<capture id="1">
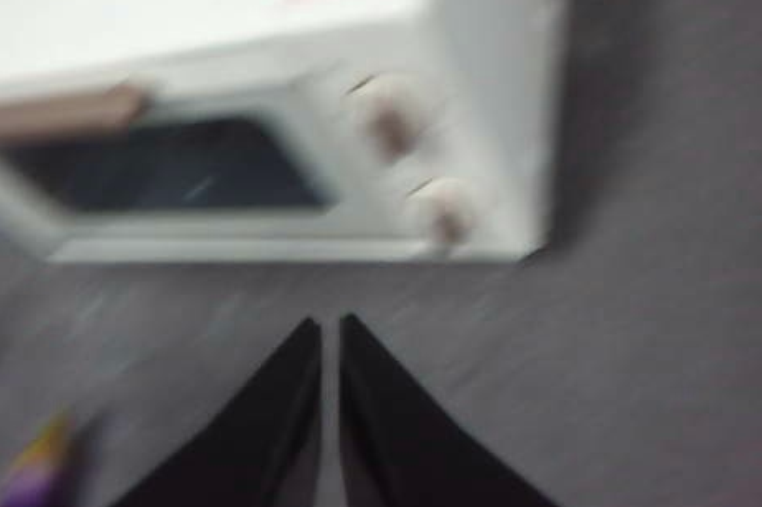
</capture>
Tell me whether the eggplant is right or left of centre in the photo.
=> Left
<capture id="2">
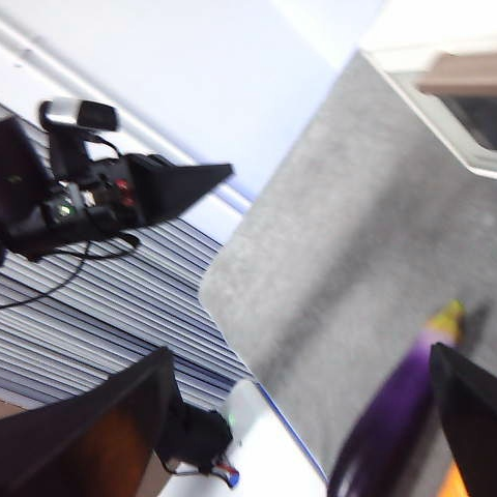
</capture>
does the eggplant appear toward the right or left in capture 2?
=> Right
